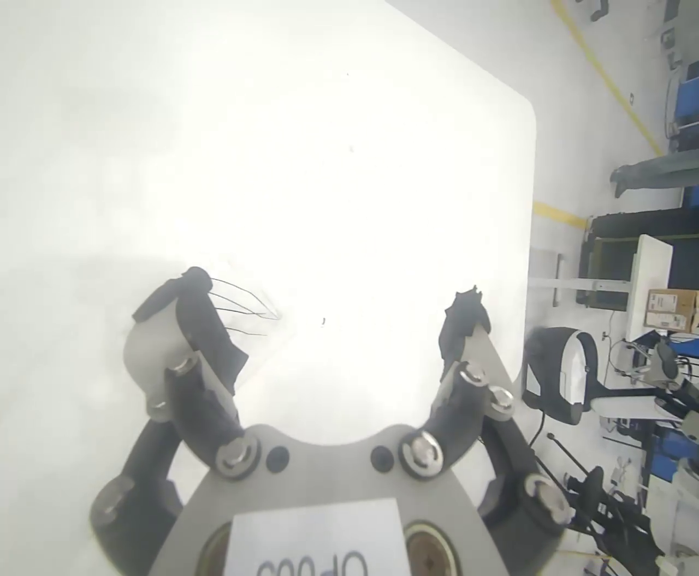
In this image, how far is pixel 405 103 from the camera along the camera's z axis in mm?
331

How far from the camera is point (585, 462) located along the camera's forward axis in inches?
110.54

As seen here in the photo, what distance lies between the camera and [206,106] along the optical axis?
0.214m

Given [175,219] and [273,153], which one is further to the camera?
[273,153]

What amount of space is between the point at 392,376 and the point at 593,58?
3.712 meters

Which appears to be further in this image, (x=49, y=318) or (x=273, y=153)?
(x=273, y=153)

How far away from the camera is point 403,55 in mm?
323

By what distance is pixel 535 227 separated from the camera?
6.261 ft

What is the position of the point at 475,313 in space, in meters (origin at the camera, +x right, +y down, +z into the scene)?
(0.060, 0.012, 0.104)

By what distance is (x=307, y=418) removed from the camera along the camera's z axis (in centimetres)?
29.0

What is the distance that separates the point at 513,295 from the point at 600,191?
332.4 cm

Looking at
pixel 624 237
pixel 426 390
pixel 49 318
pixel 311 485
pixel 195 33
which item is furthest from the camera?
pixel 624 237

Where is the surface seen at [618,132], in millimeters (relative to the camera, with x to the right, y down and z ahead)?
(3115, -1693, 2682)

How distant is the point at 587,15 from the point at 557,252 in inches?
81.67

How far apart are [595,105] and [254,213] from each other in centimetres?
371.3

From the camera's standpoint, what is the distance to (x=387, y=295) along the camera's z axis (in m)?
0.340

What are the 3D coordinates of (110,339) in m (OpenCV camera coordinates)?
(-0.179, 0.042, 0.193)

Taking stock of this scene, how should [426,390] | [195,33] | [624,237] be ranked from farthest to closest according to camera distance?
[624,237], [426,390], [195,33]

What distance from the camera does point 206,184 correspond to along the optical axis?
21.8 centimetres

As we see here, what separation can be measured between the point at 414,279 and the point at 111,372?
1.160 ft

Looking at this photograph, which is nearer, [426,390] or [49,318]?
[49,318]

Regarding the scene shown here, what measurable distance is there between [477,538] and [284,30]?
0.373 m

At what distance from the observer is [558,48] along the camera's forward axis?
1916 millimetres
